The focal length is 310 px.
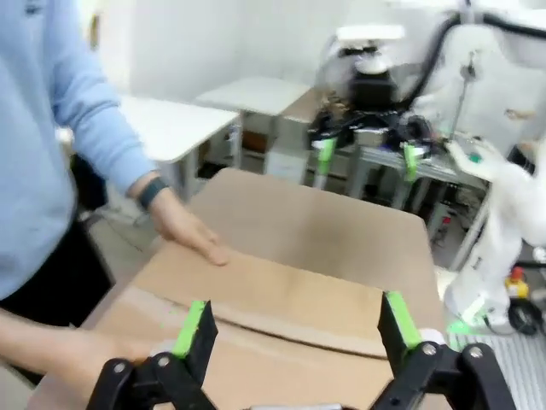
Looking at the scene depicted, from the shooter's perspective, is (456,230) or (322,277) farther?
(456,230)

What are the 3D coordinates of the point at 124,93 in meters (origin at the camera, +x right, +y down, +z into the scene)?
(-0.837, -0.652, 1.517)

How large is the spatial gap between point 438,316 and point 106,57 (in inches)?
74.11

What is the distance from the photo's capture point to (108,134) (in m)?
0.417

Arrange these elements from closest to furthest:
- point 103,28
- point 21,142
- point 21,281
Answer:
point 21,142
point 21,281
point 103,28

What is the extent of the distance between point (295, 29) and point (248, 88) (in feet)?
3.160

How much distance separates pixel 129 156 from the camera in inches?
16.89

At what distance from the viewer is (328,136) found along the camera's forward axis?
0.346m

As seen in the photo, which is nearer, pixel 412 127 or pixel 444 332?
pixel 412 127

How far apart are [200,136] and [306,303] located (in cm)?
82.8

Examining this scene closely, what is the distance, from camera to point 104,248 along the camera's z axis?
5.622 feet

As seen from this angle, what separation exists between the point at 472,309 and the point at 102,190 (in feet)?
7.279

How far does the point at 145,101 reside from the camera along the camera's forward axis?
1.390 m

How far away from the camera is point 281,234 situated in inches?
26.10

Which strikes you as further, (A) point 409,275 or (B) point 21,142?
(A) point 409,275

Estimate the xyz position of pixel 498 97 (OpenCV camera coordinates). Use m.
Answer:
(2.310, -1.145, 2.424)

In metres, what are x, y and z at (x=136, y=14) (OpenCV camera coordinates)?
(-0.725, -1.035, 1.306)

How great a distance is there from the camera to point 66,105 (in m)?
0.391

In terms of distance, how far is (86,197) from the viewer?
1.952 meters

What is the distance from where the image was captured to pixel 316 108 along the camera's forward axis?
188.3cm

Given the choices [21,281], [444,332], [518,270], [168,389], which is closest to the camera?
[168,389]

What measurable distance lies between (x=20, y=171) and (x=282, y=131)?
2.329 metres

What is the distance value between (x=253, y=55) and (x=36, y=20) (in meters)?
2.827
